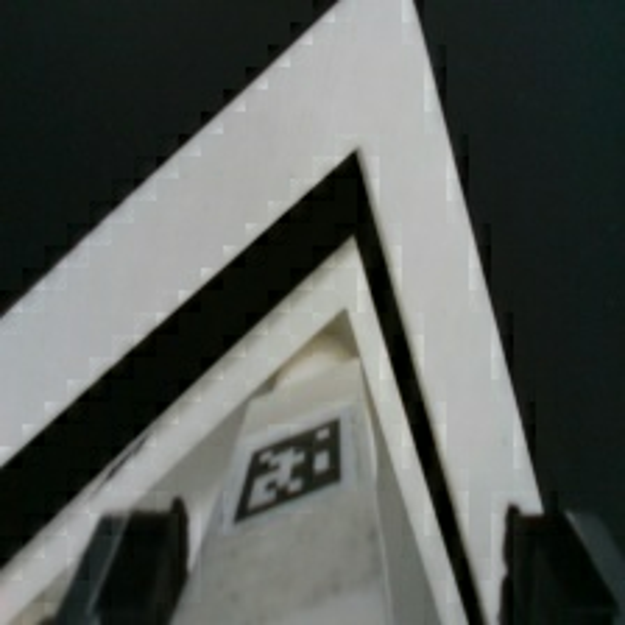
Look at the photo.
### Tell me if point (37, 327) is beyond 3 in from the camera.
Yes.

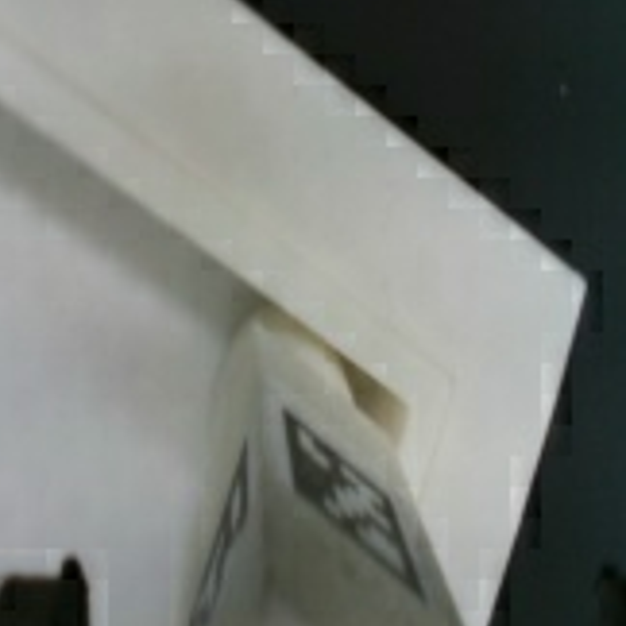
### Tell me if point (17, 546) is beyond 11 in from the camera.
No.

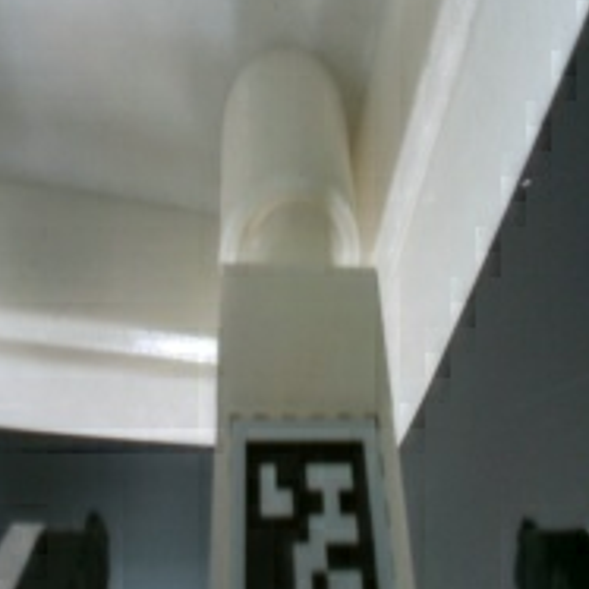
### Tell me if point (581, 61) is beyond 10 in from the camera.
No.

